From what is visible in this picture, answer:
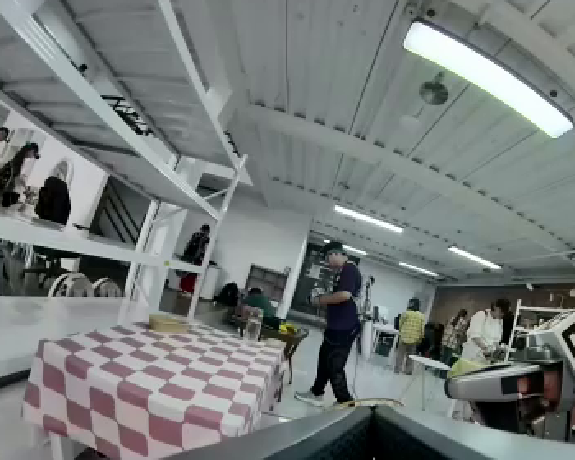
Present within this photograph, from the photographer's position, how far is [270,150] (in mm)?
3964

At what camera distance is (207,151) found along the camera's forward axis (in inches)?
78.83

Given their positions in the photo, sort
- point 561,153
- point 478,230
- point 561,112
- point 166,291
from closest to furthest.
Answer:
point 561,112, point 561,153, point 478,230, point 166,291

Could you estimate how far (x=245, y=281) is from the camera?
17.919ft

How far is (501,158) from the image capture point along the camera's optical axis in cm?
190.4

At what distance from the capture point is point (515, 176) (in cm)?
199.2

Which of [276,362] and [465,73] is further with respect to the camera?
[465,73]

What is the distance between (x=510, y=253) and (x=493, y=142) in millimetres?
3144

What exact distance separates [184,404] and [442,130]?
269.8cm

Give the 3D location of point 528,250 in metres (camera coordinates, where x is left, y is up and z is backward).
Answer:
(-4.130, -0.142, -3.032)

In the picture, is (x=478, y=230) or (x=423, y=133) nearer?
(x=423, y=133)

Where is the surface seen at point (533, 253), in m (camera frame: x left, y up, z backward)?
(-4.316, -0.198, -3.043)

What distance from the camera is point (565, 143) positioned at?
1269mm

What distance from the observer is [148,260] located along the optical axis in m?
1.273

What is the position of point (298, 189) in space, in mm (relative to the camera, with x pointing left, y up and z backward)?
(-187, 761, -4858)

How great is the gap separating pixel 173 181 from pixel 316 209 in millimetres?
4243

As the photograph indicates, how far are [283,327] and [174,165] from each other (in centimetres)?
173.9

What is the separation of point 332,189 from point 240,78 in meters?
2.457

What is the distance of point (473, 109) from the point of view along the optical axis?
1.660m

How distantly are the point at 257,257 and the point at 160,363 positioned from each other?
192.33 inches

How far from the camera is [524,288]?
3.164 m

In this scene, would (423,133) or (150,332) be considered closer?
(150,332)

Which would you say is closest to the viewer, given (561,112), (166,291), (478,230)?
(561,112)
